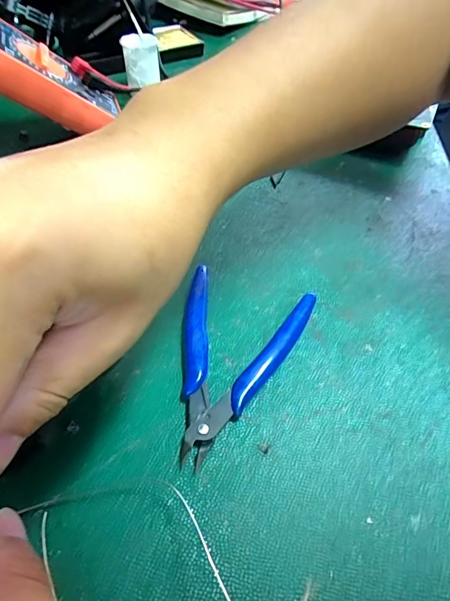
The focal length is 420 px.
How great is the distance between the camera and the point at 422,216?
332 millimetres

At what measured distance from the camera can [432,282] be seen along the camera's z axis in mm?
288

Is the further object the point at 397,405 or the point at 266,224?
the point at 266,224

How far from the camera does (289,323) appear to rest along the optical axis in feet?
0.815

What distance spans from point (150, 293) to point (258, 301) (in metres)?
0.145

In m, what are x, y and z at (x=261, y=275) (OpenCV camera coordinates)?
(0.025, -0.017, 0.288)

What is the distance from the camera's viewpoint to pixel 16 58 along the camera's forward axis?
0.328 meters

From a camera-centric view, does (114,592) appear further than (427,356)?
No

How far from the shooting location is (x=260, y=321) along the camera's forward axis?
26.4 cm

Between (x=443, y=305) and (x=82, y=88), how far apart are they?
1.131ft

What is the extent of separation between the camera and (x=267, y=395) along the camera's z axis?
230 mm

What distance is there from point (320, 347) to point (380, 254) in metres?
0.098

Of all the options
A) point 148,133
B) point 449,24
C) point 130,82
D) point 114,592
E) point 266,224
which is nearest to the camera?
point 148,133

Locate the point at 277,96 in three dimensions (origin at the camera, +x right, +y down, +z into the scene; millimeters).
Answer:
(21, -81, 169)

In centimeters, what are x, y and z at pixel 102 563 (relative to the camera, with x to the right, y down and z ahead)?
(-5.1, 11.0, 17.7)

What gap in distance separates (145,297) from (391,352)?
0.171m

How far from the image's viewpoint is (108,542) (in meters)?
0.183

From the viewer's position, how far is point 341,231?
31.8cm

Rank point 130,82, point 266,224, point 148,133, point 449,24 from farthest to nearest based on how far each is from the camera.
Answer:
1. point 130,82
2. point 266,224
3. point 449,24
4. point 148,133

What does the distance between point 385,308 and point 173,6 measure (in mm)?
570

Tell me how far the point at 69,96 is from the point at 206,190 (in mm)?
267

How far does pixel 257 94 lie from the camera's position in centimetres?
16.1
